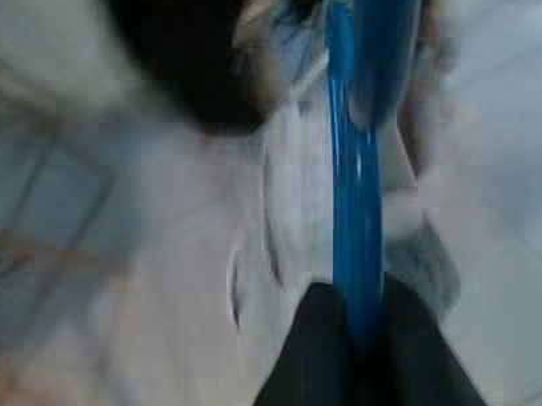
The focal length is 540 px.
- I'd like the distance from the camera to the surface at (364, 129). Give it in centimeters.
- In camera coordinates, the surface at (364, 129) has a depth of 8.7 centimeters.
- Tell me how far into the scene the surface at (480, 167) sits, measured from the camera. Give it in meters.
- The z-distance from the camera to the surface at (480, 167) is 0.887 meters.
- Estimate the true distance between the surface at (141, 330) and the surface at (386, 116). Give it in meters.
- The distance from the surface at (141, 330) to the surface at (386, 116) is 0.865 meters.
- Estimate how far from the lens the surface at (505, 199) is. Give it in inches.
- The surface at (505, 199) is at a depth of 33.1 inches.
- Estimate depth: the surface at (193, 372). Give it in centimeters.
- The distance from the camera to the surface at (193, 372) is 82.6 centimeters.
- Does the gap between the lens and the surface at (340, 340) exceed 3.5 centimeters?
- Yes.
